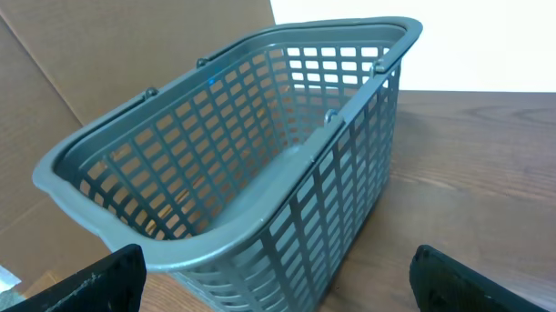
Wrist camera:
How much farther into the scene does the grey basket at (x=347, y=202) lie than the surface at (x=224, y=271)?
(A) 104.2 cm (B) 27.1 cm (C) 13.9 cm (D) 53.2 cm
C

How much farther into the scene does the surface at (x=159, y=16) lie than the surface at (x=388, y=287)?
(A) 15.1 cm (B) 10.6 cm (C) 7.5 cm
A

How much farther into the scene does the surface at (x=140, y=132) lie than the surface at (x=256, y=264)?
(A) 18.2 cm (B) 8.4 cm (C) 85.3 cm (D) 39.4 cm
A

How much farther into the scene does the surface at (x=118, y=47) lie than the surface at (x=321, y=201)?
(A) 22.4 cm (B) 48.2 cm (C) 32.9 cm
A

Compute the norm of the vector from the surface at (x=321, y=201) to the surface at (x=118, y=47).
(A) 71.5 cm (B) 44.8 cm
B

